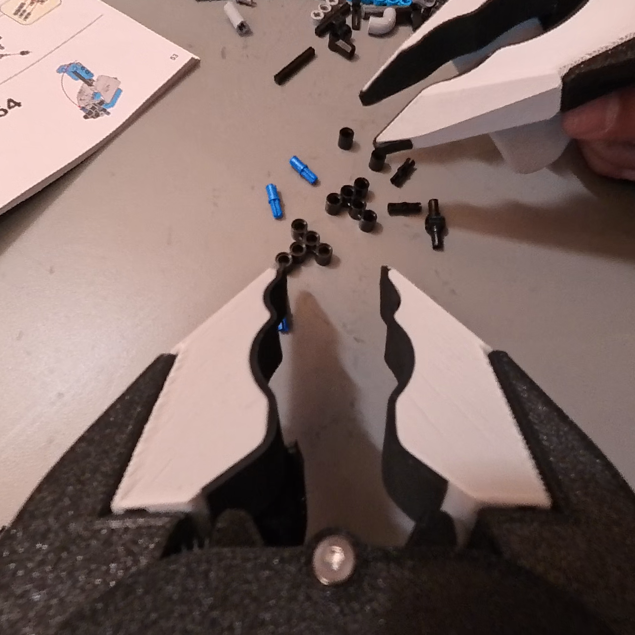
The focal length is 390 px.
What's the camera-distance offset of the spot at pixel (181,150) beyond the grey table located at (76,346)? In mm, please. Tell me briefly. -> Something like 31 mm.
Depth comparison between the spot at pixel (193,249) and the spot at pixel (144,402): which is farther? Answer in a sentence. -> That would be the spot at pixel (193,249).
Which is closer: the spot at pixel (616,51), the spot at pixel (301,468)? Answer in a sentence. -> I'd say the spot at pixel (616,51).
Find the depth of the spot at pixel (60,198). In mm, please. Tell me briefly. -> Roughly 177 mm from the viewpoint.
